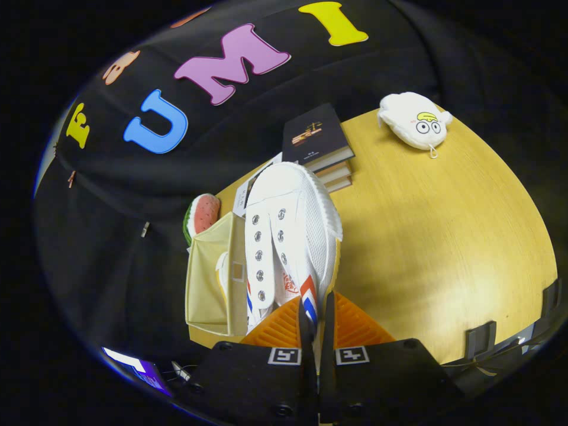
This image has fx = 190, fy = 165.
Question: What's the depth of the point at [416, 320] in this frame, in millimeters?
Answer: 207

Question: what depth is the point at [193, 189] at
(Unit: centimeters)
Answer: 97.6

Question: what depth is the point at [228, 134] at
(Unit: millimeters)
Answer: 752

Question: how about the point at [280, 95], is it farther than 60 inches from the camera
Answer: Nope

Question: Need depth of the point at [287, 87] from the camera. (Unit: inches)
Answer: 23.0

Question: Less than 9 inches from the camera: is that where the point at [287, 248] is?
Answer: Yep

